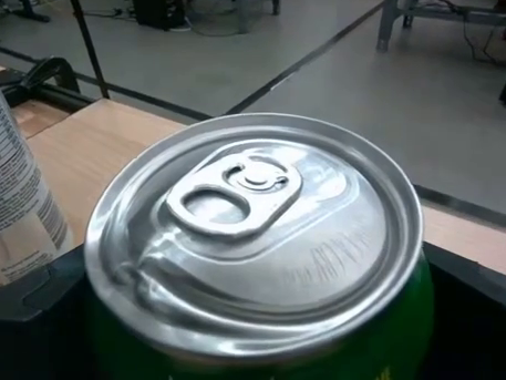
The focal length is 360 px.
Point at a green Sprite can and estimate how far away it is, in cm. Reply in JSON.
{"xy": [256, 267], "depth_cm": 5.9}
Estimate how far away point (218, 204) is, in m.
0.069
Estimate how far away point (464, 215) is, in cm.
131.7
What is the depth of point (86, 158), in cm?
28.9
